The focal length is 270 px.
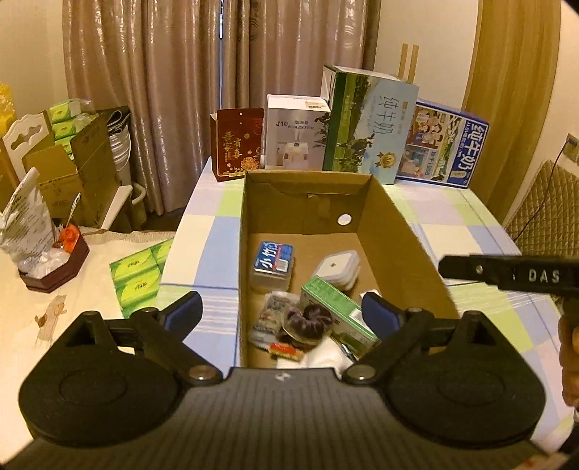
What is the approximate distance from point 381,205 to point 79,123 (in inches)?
48.22

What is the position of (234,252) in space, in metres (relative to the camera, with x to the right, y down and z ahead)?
(-0.081, 0.039, 0.449)

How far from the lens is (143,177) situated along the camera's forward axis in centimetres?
151.4

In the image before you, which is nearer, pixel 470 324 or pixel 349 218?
pixel 470 324

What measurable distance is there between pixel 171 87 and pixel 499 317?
65.25 inches

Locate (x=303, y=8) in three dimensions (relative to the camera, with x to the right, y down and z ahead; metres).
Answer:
(0.107, -1.113, 1.021)

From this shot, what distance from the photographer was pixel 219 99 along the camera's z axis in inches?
52.15

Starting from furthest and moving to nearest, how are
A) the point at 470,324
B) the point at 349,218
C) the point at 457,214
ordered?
the point at 457,214
the point at 349,218
the point at 470,324

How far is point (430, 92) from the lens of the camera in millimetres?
794

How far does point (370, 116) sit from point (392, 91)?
0.080m

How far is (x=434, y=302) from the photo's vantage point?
26.2 cm

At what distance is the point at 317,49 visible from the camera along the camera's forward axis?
3.913ft

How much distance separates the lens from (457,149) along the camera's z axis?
24.52 inches

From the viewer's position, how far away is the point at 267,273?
0.362m

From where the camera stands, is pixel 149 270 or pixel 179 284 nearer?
pixel 179 284

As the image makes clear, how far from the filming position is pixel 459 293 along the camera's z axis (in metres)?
0.403

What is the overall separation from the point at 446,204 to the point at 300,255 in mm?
450

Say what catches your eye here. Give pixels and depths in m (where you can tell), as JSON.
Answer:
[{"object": "padded chair", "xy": [546, 208]}, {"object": "open cardboard box", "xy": [398, 246], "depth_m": 0.352}, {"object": "small white lidded container", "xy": [336, 267], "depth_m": 0.376}, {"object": "blue dental floss box", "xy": [273, 261], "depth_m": 0.378}, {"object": "red gift box", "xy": [238, 144], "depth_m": 0.574}, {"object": "white humidifier box", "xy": [295, 133], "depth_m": 0.561}]
